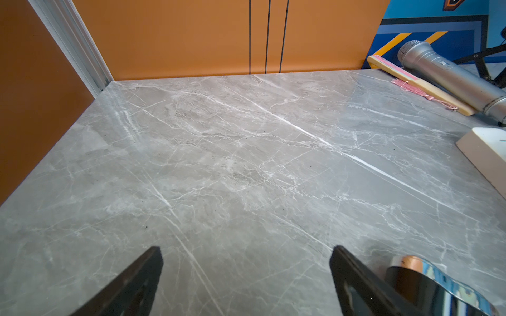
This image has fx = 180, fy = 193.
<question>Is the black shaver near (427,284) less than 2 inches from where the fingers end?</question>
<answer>No.</answer>
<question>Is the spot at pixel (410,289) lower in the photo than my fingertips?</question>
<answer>Yes.</answer>
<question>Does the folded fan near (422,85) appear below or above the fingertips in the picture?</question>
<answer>The folded fan near (422,85) appears above the fingertips in the picture.</answer>
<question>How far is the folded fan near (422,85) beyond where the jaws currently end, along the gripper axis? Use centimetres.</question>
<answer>28.4 centimetres more.</answer>
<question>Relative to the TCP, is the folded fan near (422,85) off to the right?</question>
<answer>Yes.</answer>
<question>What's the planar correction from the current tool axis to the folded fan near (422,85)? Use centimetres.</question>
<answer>It's 32.4 centimetres to the right and 4.9 centimetres up.</answer>
